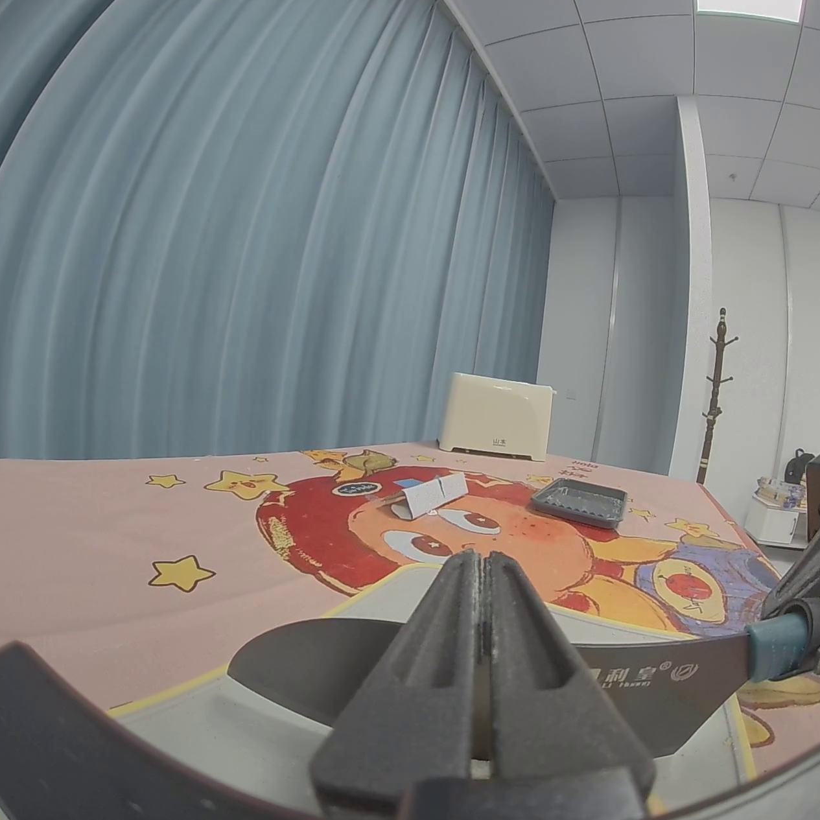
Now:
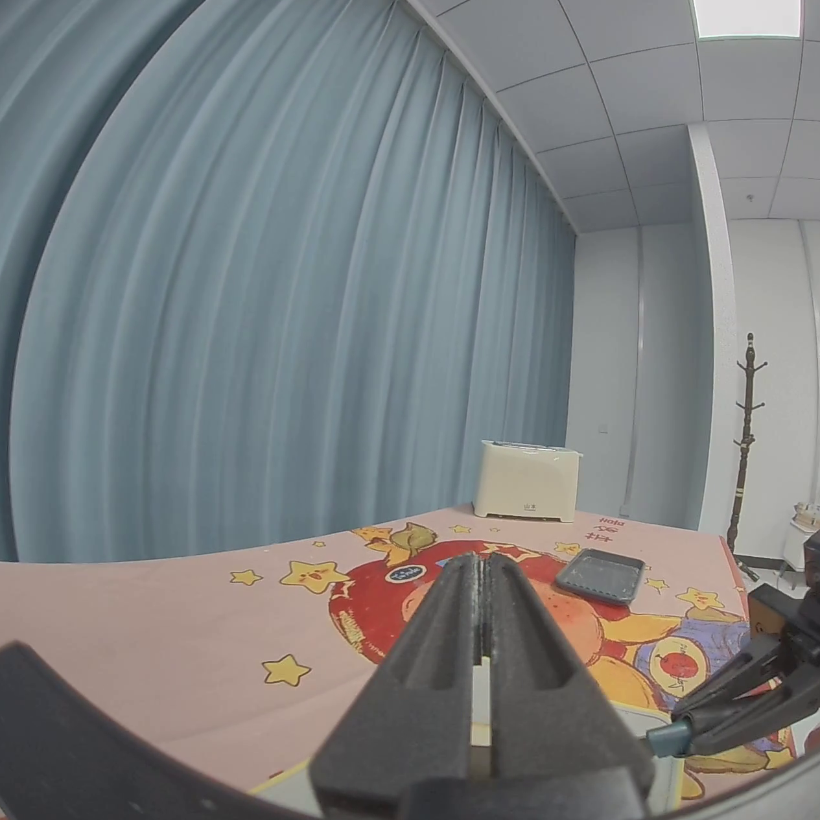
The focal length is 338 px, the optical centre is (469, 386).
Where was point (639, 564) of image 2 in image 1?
[621, 495]
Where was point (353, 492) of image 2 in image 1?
[312, 436]
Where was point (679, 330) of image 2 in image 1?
[652, 302]
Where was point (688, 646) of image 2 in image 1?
[693, 568]
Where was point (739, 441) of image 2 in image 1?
[706, 413]
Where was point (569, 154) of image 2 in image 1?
[554, 116]
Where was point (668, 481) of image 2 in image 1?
[634, 450]
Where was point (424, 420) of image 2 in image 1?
[390, 367]
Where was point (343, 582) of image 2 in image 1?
[281, 491]
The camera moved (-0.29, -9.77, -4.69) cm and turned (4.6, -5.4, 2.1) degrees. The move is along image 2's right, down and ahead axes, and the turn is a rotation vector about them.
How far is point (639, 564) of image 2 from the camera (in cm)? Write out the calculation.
Same point in image 1: (621, 495)
Lens distortion: too large to triangulate
Depth by eye: about 45.9 cm
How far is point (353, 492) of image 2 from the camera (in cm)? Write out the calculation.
Same point in image 1: (312, 436)
Lens distortion: too large to triangulate
Depth by eye: about 111.0 cm
